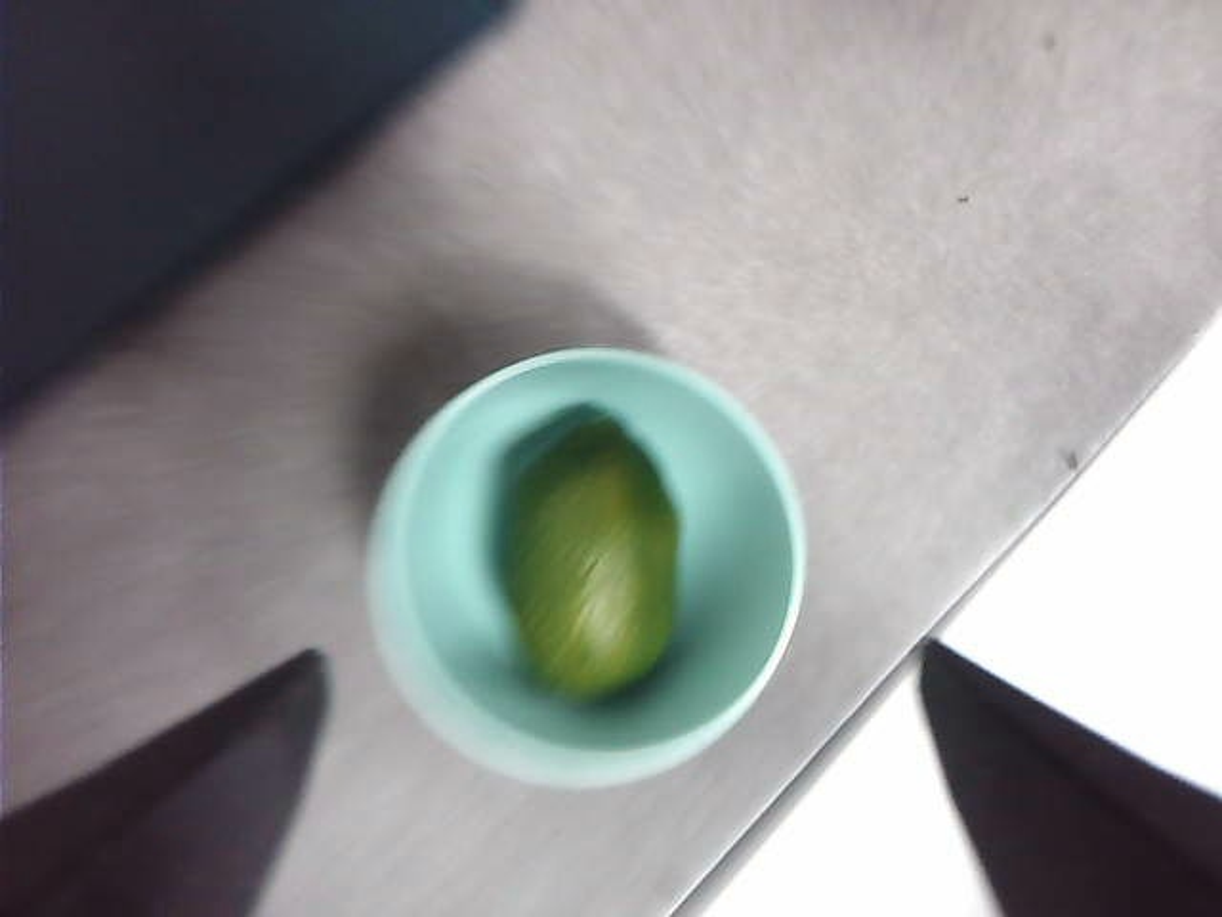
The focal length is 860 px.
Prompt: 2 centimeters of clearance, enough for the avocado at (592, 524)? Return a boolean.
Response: false

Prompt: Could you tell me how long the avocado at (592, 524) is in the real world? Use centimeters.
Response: About 9.0 centimeters, I think.

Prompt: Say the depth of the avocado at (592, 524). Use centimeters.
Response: The avocado at (592, 524) sits about 25.7 centimeters away.

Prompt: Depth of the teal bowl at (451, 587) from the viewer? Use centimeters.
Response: Roughly 27.2 centimeters from the viewpoint.

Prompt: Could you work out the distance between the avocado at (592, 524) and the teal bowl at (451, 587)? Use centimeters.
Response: Best guess: 5.2 centimeters.

